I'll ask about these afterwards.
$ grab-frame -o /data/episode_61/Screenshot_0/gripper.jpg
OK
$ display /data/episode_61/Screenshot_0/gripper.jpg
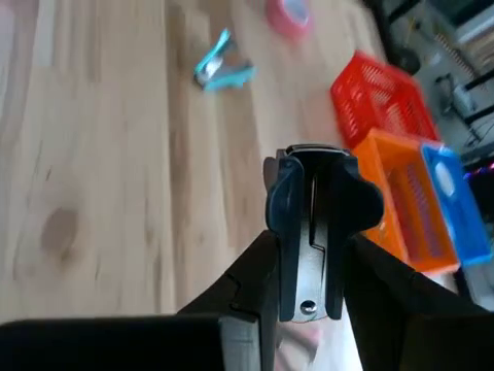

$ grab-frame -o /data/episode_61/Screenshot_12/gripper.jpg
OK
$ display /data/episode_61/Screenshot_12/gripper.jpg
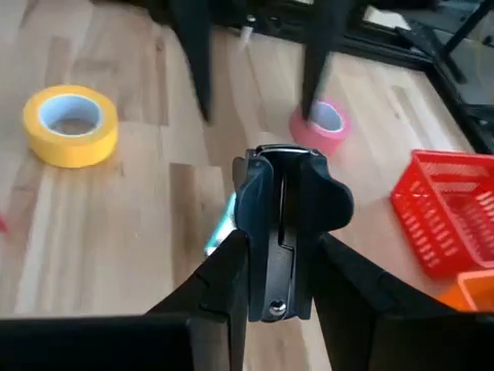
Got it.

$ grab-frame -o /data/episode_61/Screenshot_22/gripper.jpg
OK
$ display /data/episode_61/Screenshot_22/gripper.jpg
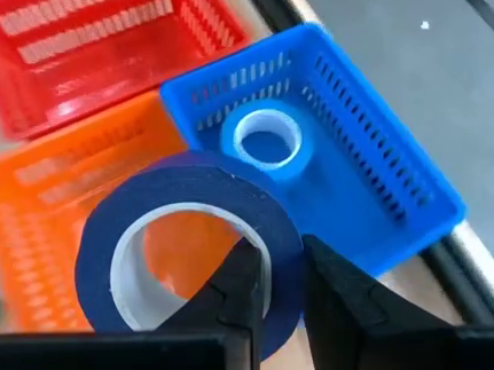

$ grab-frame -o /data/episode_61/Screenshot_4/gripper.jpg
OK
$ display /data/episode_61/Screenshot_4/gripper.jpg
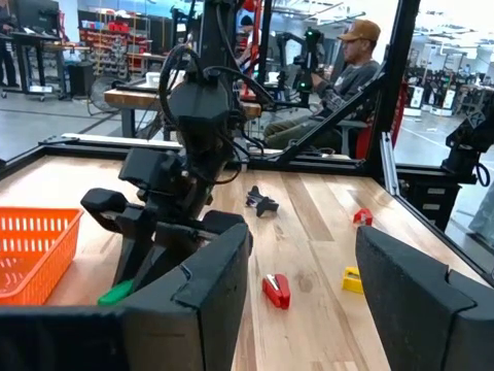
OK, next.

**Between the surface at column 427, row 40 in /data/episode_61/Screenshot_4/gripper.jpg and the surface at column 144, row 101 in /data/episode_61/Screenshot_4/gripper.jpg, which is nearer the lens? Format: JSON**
{"answer": "surface at column 144, row 101 in /data/episode_61/Screenshot_4/gripper.jpg"}

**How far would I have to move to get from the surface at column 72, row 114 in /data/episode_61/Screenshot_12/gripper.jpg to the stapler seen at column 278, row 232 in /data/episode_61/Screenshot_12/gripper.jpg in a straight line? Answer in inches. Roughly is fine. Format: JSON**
{"answer_in": 9}

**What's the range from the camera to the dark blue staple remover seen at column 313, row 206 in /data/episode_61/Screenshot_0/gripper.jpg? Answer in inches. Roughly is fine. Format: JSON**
{"answer_in": 4}

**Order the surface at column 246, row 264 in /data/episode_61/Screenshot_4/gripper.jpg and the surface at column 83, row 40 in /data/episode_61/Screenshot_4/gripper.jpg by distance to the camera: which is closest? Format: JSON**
{"answer": "surface at column 246, row 264 in /data/episode_61/Screenshot_4/gripper.jpg"}

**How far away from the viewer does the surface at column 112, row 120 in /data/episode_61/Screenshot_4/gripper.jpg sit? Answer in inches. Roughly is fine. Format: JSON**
{"answer_in": 151}

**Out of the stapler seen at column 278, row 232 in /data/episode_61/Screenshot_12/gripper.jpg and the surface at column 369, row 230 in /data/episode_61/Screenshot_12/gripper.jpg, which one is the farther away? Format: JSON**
{"answer": "surface at column 369, row 230 in /data/episode_61/Screenshot_12/gripper.jpg"}

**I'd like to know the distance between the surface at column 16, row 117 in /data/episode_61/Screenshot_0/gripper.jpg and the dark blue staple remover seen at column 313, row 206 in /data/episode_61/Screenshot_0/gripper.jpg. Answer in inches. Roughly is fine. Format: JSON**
{"answer_in": 8}

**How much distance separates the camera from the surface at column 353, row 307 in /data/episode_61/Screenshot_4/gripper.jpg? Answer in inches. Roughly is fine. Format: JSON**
{"answer_in": 14}

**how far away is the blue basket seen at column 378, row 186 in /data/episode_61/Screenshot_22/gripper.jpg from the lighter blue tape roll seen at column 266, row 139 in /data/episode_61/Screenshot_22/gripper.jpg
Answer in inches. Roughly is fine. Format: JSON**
{"answer_in": 3}

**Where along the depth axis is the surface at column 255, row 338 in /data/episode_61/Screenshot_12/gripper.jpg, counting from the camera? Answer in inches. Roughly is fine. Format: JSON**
{"answer_in": 9}

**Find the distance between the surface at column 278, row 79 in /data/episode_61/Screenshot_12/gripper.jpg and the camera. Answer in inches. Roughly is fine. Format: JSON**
{"answer_in": 15}

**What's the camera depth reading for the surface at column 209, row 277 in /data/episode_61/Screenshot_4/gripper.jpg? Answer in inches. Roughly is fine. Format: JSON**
{"answer_in": 3}

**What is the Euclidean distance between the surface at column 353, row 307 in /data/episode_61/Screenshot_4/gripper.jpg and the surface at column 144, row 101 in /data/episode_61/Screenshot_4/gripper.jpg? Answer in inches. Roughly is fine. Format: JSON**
{"answer_in": 57}

